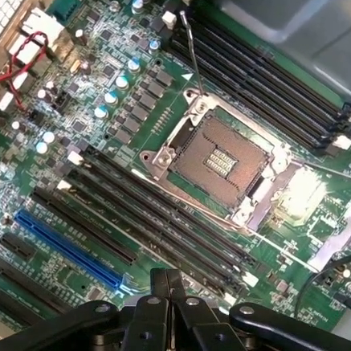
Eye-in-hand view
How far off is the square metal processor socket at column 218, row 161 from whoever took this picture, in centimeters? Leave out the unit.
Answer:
23.3
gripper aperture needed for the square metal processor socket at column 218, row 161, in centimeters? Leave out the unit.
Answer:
5.8
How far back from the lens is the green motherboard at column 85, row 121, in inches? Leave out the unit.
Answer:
9.2
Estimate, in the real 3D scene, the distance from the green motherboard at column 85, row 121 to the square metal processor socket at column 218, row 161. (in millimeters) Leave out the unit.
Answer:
103
